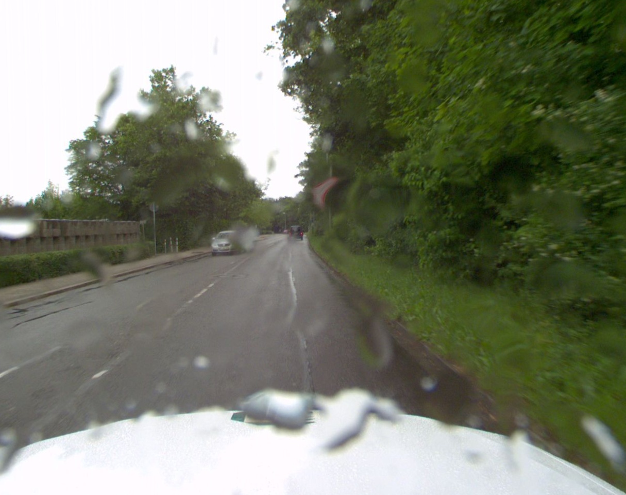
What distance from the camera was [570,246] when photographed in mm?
5386

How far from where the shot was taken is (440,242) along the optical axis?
8.78 m

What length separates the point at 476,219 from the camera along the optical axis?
30.5ft

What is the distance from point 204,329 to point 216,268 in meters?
11.5

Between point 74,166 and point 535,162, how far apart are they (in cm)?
3942

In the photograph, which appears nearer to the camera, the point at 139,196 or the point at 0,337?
the point at 0,337

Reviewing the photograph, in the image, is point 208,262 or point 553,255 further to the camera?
point 208,262

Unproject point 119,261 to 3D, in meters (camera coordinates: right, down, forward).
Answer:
(-9.19, 0.63, 22.83)

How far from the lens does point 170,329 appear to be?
737 centimetres

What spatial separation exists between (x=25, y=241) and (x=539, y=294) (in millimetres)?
16600

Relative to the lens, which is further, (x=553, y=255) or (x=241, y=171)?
(x=241, y=171)

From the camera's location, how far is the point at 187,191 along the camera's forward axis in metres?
43.2

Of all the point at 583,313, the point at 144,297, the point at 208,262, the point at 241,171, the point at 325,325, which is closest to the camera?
the point at 583,313

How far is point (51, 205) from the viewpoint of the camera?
4389cm

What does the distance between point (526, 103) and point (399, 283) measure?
489 cm

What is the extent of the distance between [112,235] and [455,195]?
66.5 ft

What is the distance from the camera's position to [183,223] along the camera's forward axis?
3668 cm

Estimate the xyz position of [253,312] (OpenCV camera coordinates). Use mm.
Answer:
(-1089, 1123, 8814)

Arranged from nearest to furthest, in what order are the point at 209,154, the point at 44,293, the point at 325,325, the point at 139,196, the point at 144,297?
1. the point at 325,325
2. the point at 144,297
3. the point at 44,293
4. the point at 139,196
5. the point at 209,154

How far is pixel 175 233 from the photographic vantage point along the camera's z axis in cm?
3663

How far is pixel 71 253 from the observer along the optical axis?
17.9 meters

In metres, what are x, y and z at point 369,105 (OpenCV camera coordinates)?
(1.40, -3.65, 12.99)

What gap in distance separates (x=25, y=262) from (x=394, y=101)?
468 inches
